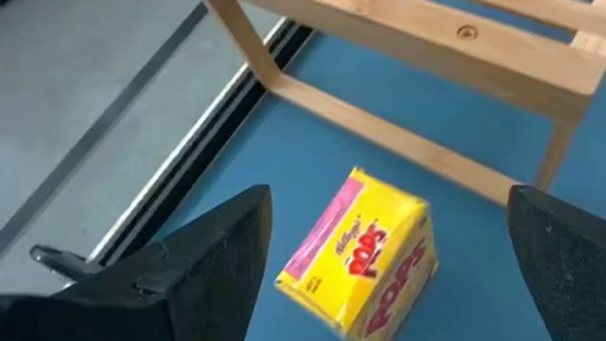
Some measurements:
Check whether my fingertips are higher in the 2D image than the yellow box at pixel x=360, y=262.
yes
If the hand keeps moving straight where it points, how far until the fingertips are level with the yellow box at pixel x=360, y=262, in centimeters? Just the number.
6.7
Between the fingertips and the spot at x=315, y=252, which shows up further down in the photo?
the spot at x=315, y=252
